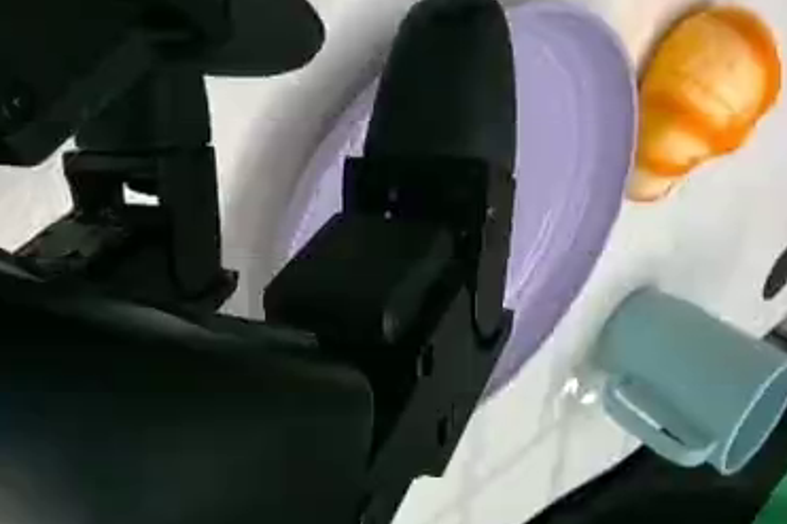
[request] Can you estimate how wide the mug at (696, 389) actually is in cm? No need to be exact.
[reply] 12 cm
